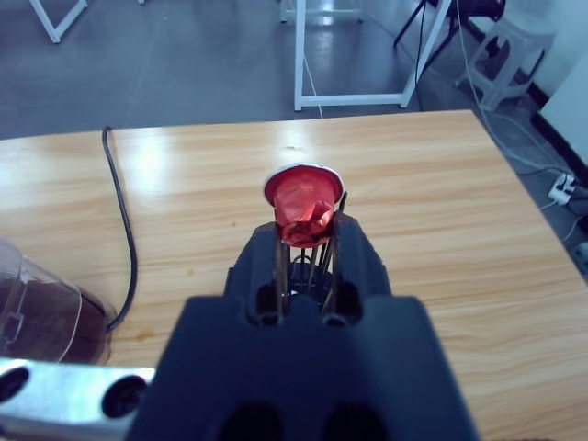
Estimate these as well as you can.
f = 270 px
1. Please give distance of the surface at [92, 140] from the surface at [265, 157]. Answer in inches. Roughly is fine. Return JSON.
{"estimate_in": 12}
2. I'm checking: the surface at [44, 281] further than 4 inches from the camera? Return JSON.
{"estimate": true}
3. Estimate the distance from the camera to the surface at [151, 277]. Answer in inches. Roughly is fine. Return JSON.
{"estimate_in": 14}
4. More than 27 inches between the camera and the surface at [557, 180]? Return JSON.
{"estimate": true}
